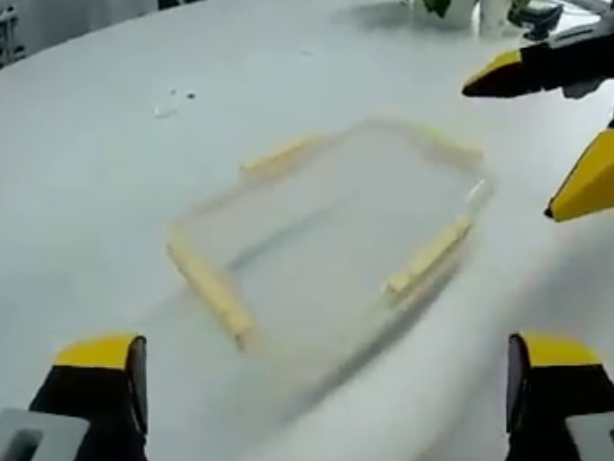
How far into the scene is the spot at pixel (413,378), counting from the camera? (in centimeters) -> ~19.6 cm.
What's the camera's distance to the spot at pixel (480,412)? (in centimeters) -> ~17.5 cm.
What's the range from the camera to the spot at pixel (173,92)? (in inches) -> ~17.9 in.
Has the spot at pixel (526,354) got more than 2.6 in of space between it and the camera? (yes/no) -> Yes.
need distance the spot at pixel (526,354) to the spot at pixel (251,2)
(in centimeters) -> ~99.2 cm.
